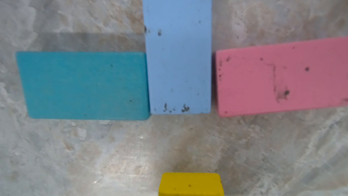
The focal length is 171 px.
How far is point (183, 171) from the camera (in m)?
0.104
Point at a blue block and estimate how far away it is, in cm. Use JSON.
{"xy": [177, 39], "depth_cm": 7.5}
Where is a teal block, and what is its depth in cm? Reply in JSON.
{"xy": [82, 85], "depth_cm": 7.9}
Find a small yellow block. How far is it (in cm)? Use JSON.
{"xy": [190, 189], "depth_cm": 7.8}
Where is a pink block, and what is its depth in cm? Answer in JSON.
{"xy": [286, 76], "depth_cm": 7.7}
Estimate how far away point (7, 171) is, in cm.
10.6
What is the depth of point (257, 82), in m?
0.078
